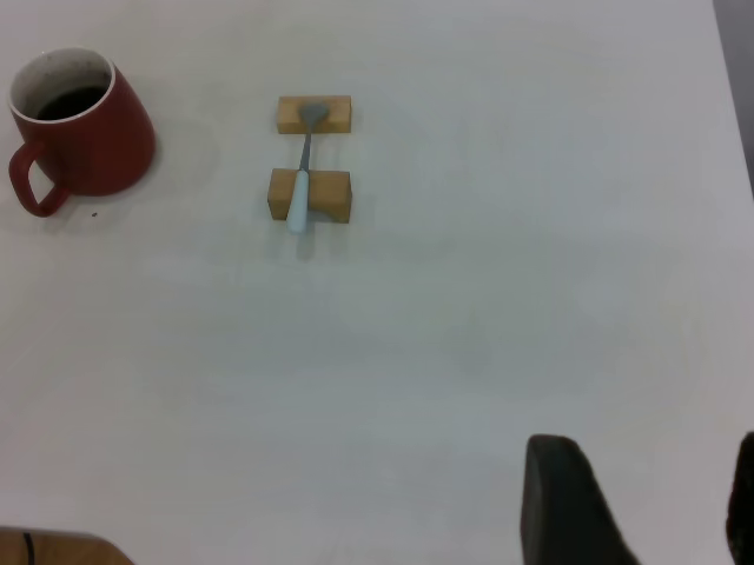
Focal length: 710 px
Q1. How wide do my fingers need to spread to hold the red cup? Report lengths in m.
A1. In reality, the red cup is 0.088m wide.

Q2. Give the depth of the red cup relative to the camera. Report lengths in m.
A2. The red cup lies at roughly 0.535m from the camera.

